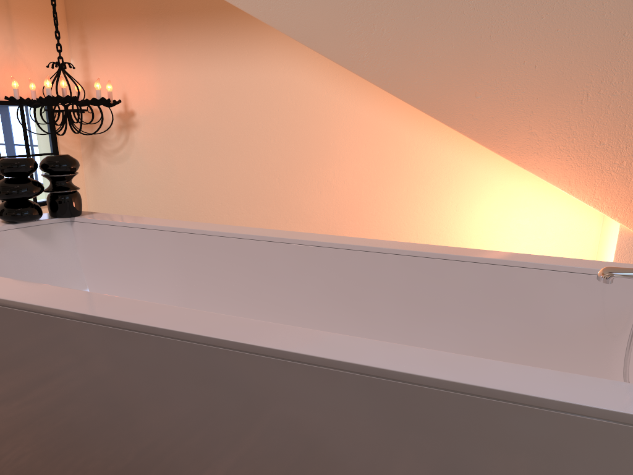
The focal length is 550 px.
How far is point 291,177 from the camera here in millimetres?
3191

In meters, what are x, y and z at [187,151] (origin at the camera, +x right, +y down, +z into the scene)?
(-0.80, -0.67, 3.41)

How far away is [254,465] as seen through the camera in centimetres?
94

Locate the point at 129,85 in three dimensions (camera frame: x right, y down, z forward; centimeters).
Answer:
(-118, -109, 345)

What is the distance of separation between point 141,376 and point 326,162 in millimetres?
2281

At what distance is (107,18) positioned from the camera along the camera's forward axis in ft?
11.1

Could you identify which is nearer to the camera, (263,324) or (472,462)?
(472,462)

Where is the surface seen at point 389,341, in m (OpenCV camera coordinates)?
(0.20, 0.23, 1.53)

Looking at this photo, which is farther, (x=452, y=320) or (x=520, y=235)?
(x=520, y=235)

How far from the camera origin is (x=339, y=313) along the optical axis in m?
1.57

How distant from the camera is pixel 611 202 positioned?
2.01 meters

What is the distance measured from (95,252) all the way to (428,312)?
112cm

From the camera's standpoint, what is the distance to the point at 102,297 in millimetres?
1053

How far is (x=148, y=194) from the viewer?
11.9 feet

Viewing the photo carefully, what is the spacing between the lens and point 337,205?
3.13 m

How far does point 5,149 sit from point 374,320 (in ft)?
8.87

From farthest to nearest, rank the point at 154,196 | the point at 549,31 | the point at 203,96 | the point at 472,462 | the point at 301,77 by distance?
the point at 154,196
the point at 203,96
the point at 301,77
the point at 549,31
the point at 472,462

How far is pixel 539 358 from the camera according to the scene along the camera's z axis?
1390mm

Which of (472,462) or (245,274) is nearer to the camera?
(472,462)

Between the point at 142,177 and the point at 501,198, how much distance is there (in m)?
2.24

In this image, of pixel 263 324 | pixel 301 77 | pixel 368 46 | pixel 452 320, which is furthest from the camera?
pixel 301 77

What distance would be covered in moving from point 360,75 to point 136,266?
3.28 feet

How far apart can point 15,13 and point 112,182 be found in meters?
1.11
